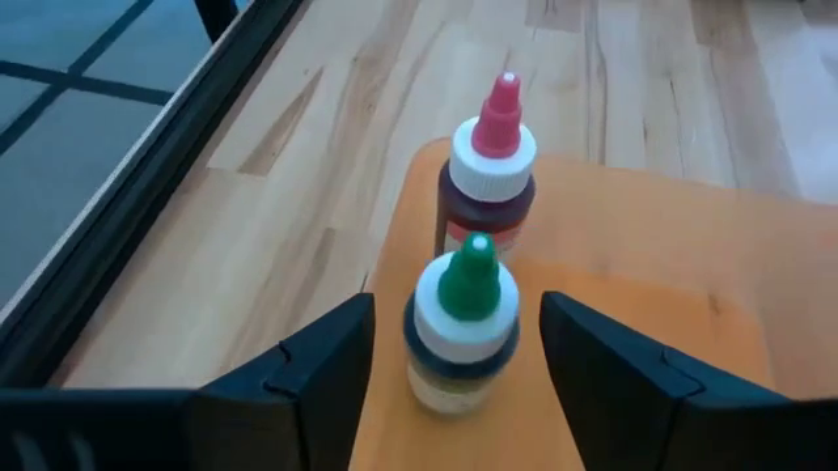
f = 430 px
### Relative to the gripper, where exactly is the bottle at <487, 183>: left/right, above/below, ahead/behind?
Shift 1.1 cm to the right, 2.6 cm up and 3.7 cm forward.

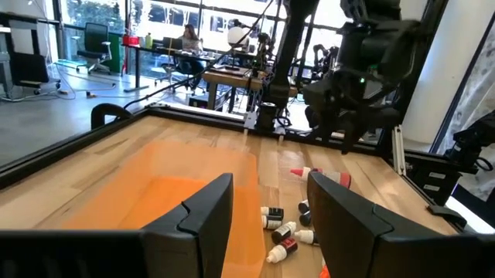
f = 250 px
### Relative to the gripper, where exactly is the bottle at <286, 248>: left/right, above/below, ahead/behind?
Shift 3.7 cm to the right, 18.0 cm down and 15.5 cm forward.

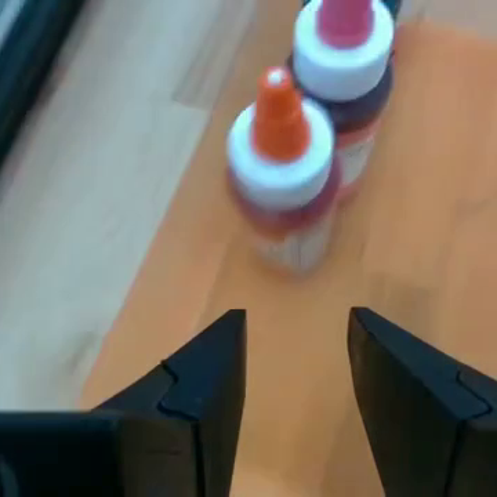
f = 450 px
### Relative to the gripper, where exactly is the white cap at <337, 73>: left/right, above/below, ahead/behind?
Shift 1.3 cm to the right, 6.0 cm up and 4.8 cm forward.

